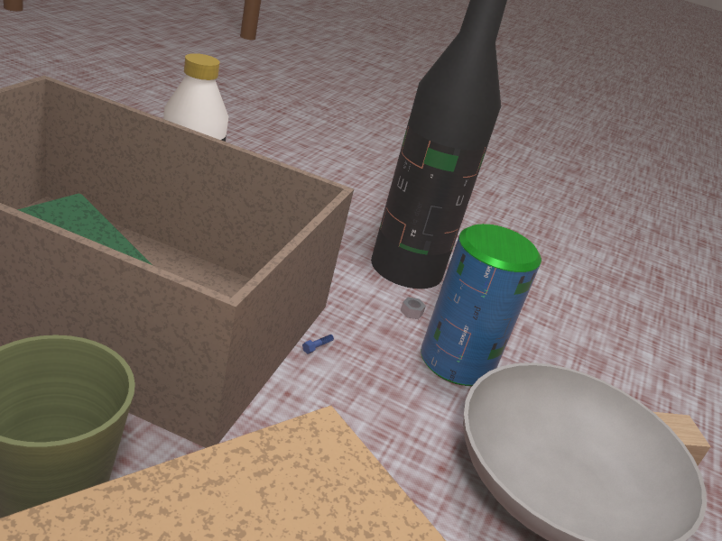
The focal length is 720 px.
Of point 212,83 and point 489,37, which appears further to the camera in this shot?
point 212,83

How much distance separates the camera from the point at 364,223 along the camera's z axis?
796mm

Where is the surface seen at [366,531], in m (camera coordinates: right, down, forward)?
(0.003, 0.135, 0.370)

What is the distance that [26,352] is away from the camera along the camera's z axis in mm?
404

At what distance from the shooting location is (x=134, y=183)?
64.8 cm

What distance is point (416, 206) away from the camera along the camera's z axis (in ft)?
2.165

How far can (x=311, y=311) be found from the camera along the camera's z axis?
60.1 centimetres

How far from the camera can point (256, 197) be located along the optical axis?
2.001ft

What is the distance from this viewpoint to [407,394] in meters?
0.570

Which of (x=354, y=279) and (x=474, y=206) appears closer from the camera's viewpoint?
(x=354, y=279)

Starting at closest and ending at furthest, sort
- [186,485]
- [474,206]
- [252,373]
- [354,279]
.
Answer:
[186,485], [252,373], [354,279], [474,206]

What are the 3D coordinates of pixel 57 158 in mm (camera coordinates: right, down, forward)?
(-281, -104, 665)

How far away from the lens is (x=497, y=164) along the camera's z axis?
1.038m

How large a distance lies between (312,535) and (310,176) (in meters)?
0.307

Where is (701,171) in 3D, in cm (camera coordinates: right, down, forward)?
(58.1, -16.8, 122.4)

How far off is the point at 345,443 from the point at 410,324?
0.804 ft

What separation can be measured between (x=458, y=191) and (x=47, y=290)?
1.171ft

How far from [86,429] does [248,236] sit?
244 millimetres

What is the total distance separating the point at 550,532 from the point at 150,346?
0.272 meters

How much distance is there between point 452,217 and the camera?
2.197 ft

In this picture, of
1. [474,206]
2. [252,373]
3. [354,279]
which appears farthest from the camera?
[474,206]

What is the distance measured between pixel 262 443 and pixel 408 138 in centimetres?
34.1
